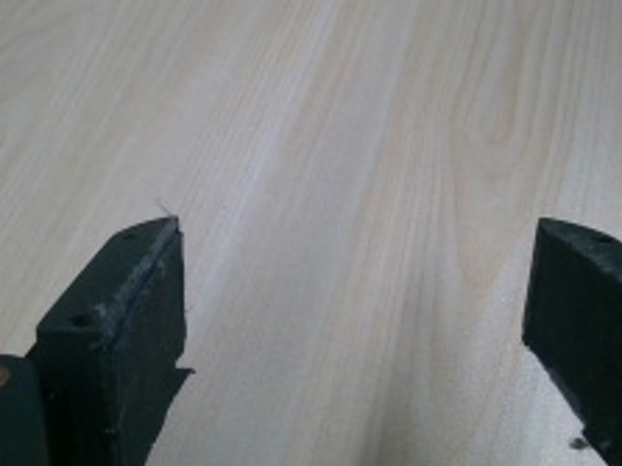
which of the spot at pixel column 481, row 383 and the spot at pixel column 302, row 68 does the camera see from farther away spot at pixel column 302, row 68
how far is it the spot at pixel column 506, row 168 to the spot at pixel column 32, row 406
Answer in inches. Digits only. 6.1
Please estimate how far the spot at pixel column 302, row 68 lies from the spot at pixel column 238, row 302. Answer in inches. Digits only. 3.6
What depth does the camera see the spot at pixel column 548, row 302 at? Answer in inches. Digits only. 3.9
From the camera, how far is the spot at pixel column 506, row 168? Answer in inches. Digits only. 7.2
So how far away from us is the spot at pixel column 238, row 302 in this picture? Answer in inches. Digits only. 6.5
